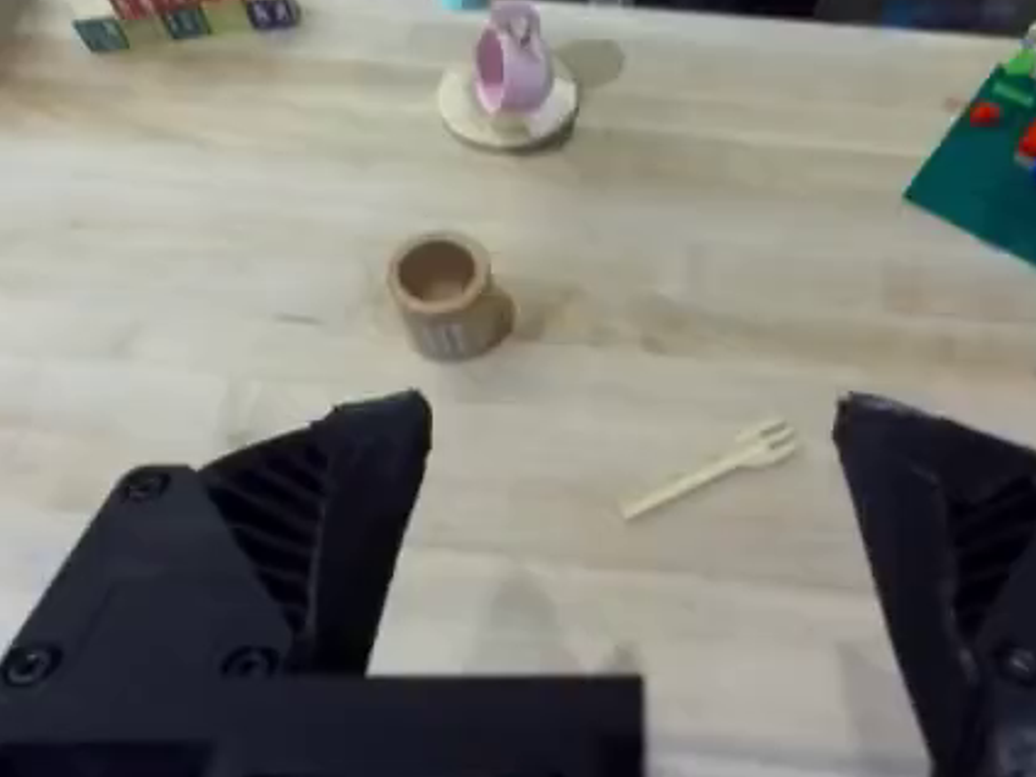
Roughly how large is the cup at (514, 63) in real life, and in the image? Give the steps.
Physical size ~ 6.6 cm
Opposite edges: (514, 1), (514, 111)
Size in pixels = 111 - 1 = 110 px
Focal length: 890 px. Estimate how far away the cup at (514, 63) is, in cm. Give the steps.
Distance = focal length * physical size / size in pixels = 890 * 6.6 / 110 = 53.4 cm
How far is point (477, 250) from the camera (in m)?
0.513
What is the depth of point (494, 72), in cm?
58.9
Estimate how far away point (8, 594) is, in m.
0.469
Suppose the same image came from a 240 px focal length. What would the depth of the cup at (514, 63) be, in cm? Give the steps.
Distance = focal length * physical size / size in pixels = 240 * 6.6 / 110 = 14.4 cm
